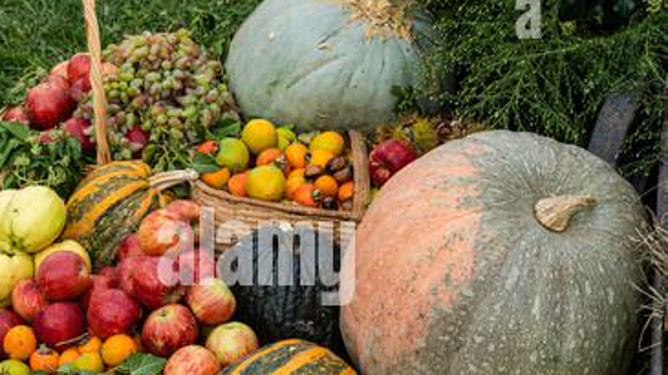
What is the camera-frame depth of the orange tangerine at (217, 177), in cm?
463.3
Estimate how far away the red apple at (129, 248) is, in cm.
444.5
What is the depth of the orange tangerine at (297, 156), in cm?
468.4
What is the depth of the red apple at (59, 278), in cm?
416.8
